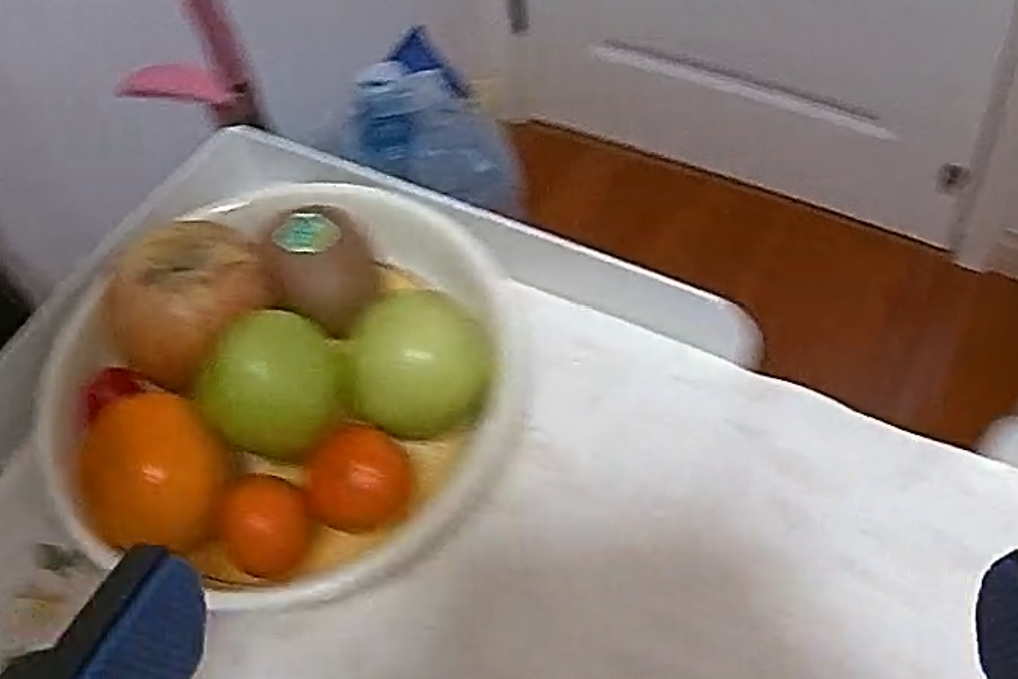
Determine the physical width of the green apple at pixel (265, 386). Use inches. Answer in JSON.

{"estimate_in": 2.0}

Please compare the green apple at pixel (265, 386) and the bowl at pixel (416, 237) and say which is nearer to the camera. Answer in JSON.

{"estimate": "green apple"}

